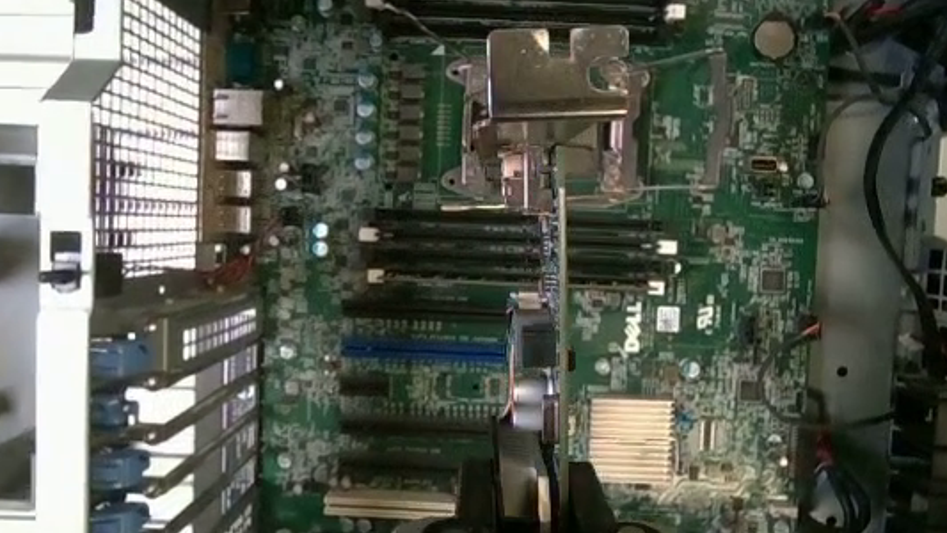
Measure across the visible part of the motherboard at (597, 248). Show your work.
True size ~ 28.6 cm
Endpoints: (253, 246), (814, 250)
Size in the image = sqrt((814 - 253)**2 + (250 - 246)**2) = 561 px
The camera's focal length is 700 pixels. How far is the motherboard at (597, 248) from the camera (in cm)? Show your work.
Depth = focal length * true size / size in the image = 700 * 28.6 / 561 = 35.7 cm
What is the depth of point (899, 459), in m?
0.31
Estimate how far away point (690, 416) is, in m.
0.36
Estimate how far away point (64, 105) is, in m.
0.21
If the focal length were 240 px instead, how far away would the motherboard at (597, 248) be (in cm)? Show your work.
Depth = focal length * true size / size in the image = 240 * 28.6 / 561 = 12.2 cm
